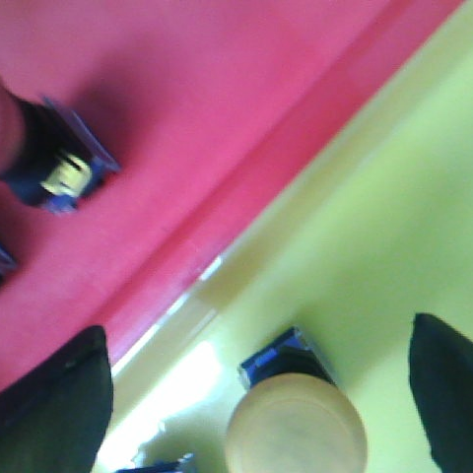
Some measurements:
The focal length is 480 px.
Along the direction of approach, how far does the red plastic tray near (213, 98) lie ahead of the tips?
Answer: The red plastic tray: 11.7 cm.
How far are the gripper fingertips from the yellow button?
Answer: Around 2.5 cm, I'd say.
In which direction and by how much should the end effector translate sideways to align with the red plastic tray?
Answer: I'd say 2.2 cm left.
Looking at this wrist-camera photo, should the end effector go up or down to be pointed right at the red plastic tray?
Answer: Up, in the camera frame.
